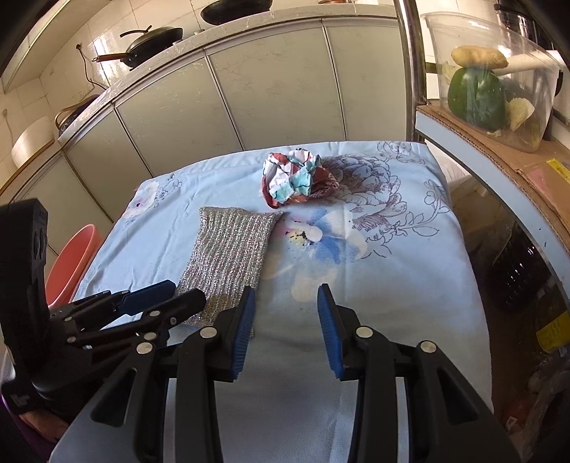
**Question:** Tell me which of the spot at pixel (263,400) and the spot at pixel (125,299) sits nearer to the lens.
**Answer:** the spot at pixel (263,400)

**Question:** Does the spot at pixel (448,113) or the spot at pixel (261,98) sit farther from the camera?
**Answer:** the spot at pixel (261,98)

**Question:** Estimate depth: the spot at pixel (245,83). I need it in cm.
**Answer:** 58.8 cm

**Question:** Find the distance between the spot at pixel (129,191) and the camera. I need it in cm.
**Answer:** 78.7 cm

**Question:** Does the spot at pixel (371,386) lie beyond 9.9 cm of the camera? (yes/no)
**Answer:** no

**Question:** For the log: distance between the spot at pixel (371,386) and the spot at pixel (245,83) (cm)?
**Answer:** 78.0 cm

